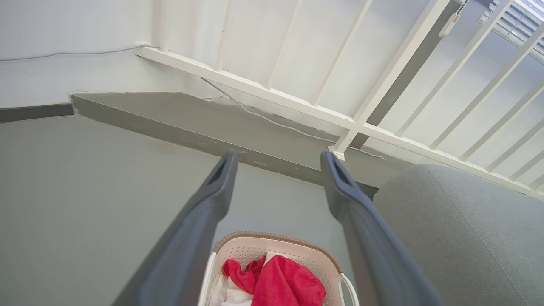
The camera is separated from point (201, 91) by 94.0 cm.
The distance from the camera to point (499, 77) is 73.6 cm.
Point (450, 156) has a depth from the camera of 94.2 cm.
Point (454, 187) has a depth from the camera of 53.2 cm.
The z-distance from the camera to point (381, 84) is 75.4 cm.
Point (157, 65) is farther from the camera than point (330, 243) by 11.3 cm.
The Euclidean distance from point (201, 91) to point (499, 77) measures 120.8 cm.
